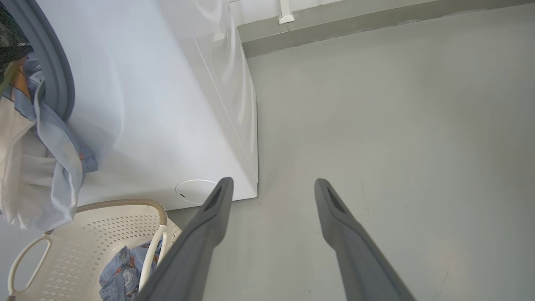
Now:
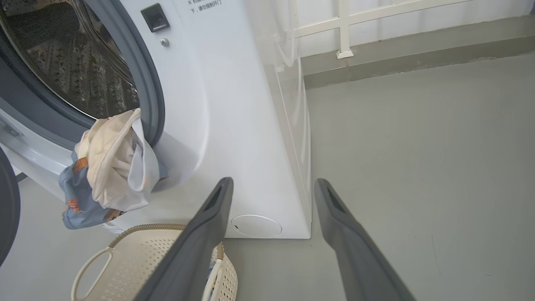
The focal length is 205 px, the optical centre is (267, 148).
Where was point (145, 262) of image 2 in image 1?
[91, 246]
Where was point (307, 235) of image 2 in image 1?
[254, 194]
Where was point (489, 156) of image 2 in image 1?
[409, 107]
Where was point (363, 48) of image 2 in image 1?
[304, 12]
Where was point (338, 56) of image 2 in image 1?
[280, 21]
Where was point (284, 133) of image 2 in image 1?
[205, 88]
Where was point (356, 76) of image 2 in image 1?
[299, 42]
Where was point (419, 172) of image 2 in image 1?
[351, 126]
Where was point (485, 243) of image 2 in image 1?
[402, 180]
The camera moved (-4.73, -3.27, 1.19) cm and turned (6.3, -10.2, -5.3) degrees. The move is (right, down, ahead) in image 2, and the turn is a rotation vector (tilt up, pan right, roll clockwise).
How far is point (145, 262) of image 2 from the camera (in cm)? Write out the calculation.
Match in image 1: (91, 246)
Lens distortion: too large to triangulate
Estimated depth: about 47.9 cm
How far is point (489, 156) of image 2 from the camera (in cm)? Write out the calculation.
Match in image 1: (409, 107)
Lens distortion: too large to triangulate
Estimated depth: about 45.6 cm
